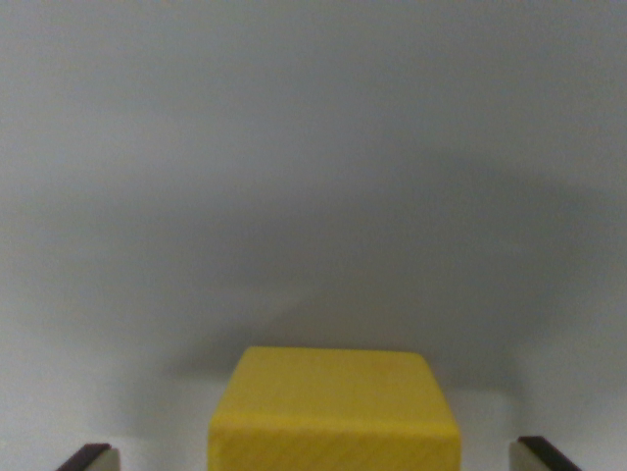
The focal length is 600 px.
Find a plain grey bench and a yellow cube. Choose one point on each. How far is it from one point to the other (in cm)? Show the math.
Plain grey bench: pixel (314, 177), depth ≈ 14.1 cm
Yellow cube: pixel (333, 413), depth ≈ 10.8 cm
Gap in the image plane ≈ 4.6 cm
Depth gap = 14.1 − 10.8 = 3.3 cm
Straight-line distance = √(gap in the image plane² + depth gap²) = √(4.6² + 3.3²) = 5.7 cm
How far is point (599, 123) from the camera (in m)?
0.14
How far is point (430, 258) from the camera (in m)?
0.14
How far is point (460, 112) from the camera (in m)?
0.14
